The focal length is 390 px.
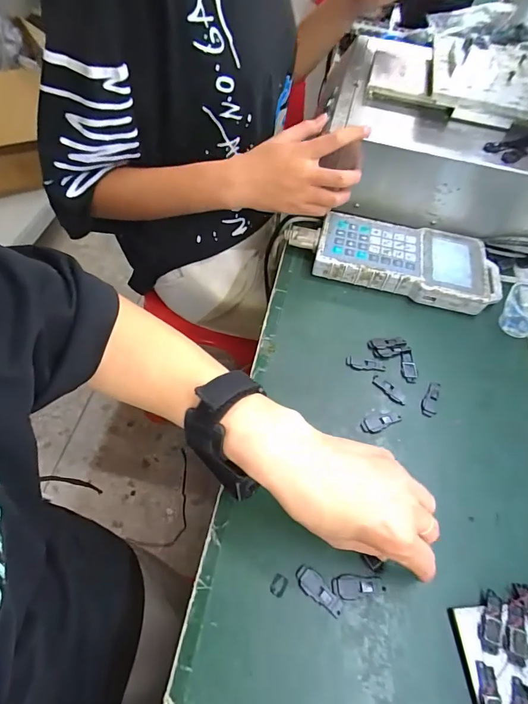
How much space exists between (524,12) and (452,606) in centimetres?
95.9

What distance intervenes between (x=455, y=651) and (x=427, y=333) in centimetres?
28.9

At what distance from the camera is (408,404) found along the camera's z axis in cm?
39.1

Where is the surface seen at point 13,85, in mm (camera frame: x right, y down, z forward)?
(-620, -662, 970)

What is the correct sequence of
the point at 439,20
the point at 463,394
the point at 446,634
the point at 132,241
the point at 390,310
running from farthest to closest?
the point at 439,20
the point at 132,241
the point at 390,310
the point at 463,394
the point at 446,634

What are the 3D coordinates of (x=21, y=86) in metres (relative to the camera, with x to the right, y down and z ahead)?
(-0.604, -0.662, 0.975)

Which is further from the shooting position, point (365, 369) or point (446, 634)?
point (365, 369)

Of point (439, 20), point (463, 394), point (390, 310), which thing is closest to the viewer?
point (463, 394)

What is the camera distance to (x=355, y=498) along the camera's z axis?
24.6 centimetres

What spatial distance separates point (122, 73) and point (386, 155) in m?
0.296

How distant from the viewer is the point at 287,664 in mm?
273

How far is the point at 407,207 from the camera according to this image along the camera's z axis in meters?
0.495

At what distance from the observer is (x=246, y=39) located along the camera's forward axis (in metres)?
0.503

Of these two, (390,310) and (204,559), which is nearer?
(204,559)

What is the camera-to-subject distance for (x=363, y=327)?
43.8 centimetres

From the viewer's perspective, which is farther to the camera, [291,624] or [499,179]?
[499,179]

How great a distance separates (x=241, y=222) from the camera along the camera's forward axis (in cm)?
62.8

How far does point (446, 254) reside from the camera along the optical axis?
0.473 meters

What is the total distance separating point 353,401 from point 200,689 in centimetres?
25.5

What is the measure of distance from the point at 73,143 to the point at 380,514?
1.571 ft

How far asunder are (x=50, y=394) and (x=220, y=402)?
0.138 metres

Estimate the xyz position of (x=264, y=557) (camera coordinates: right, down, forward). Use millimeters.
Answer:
(1, 162, 308)

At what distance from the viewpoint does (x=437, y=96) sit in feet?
1.450
